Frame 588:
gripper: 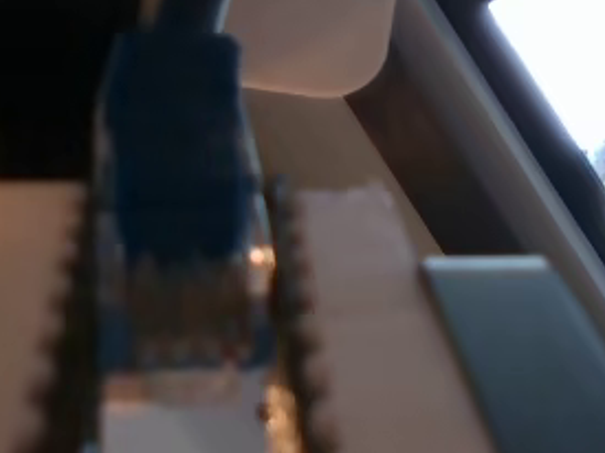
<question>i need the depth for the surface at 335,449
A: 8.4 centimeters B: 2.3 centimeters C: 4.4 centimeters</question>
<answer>A</answer>
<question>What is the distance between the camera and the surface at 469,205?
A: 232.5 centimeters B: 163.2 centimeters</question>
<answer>A</answer>
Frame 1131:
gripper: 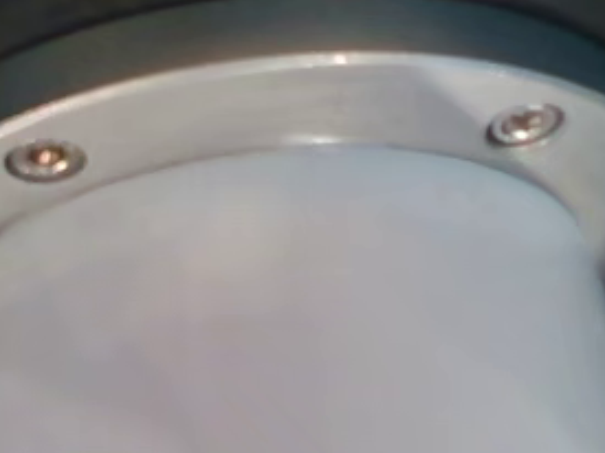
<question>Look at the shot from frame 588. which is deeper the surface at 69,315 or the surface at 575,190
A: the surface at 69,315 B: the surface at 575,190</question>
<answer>B</answer>
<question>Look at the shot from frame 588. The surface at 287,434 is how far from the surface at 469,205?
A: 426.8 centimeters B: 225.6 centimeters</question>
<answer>B</answer>
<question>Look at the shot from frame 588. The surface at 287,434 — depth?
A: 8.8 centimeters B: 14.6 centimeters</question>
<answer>A</answer>
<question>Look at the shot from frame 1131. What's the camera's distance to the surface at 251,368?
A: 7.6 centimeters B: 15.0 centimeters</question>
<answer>B</answer>
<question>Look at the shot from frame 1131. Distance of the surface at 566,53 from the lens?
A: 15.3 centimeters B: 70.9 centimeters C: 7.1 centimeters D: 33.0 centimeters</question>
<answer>A</answer>
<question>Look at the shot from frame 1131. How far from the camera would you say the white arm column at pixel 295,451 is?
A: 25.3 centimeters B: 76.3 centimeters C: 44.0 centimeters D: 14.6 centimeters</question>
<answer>D</answer>
